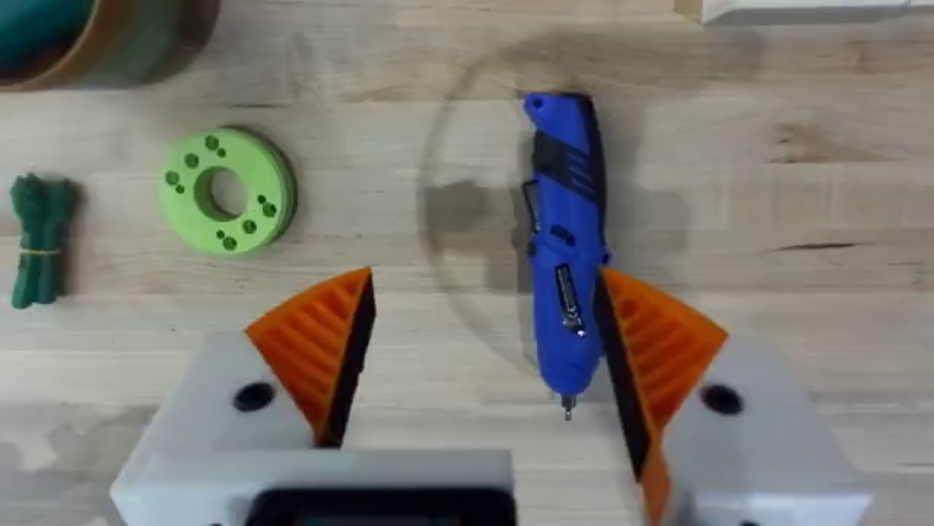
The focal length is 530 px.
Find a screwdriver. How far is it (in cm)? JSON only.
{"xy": [562, 219], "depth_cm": 34.0}
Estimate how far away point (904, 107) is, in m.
0.352
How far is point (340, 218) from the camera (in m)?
0.386
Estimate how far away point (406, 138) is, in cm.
37.2
